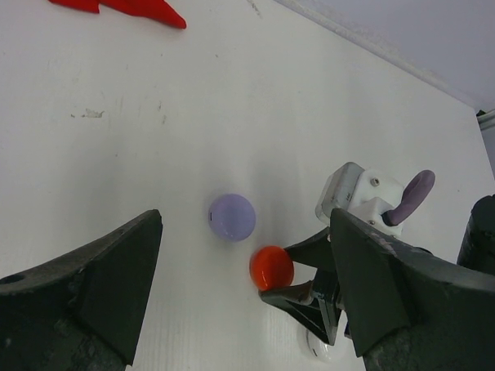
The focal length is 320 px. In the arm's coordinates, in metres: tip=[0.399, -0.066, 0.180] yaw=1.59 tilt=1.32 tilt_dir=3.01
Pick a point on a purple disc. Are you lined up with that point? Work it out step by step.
Purple disc: pixel (232, 213)
Spot straight below the gripper: (150, 260)
Offset right in the image ≈ 0.071 m
Offset up in the image ≈ 0.049 m
Image right, in the arm's axes = (cos(yaw), sin(yaw)) = (cos(1.59), sin(1.59)) = (-0.019, 1.000)
Image up, in the arm's axes = (-sin(yaw), cos(yaw)) = (-1.000, -0.019)
Move = offset right * image right + offset up * image up = 0.071 * (-0.019, 1.000) + 0.049 * (-1.000, -0.019) = (-0.050, 0.070) m
Target = tip + move = (0.399, -0.066) + (-0.050, 0.070) = (0.349, 0.004) m
Distance to move = sqrt((-0.050)^2 + 0.070^2) = 0.086 m
Lined up (within 0.02 m)? 0.086 >= 0.02, so no
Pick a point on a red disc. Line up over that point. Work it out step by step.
Red disc: pixel (270, 264)
Spot straight below the gripper: (150, 260)
Offset right in the image ≈ 0.115 m
Offset up in the image ≈ 0.002 m
Image right, in the arm's axes = (cos(yaw), sin(yaw)) = (cos(1.59), sin(1.59)) = (-0.019, 1.000)
Image up, in the arm's axes = (-sin(yaw), cos(yaw)) = (-1.000, -0.019)
Move = offset right * image right + offset up * image up = 0.115 * (-0.019, 1.000) + 0.002 * (-1.000, -0.019) = (-0.004, 0.115) m
Target = tip + move = (0.399, -0.066) + (-0.004, 0.115) = (0.395, 0.049) m
Distance to move = sqrt((-0.004)^2 + 0.115^2) = 0.115 m
Already lined up (within 0.02 m)? 0.115 >= 0.02, so no
